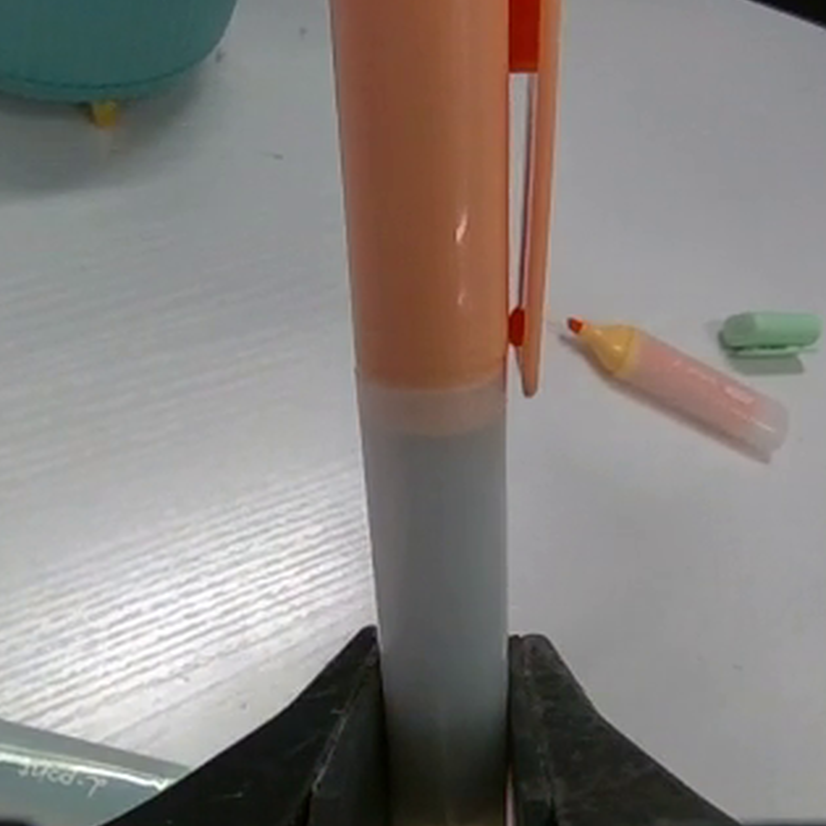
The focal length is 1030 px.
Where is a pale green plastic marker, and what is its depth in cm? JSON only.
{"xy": [759, 334], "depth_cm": 44.5}
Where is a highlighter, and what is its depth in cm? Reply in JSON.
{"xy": [444, 14], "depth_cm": 7.7}
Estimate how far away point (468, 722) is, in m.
0.111
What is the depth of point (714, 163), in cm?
51.5
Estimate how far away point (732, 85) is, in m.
0.556
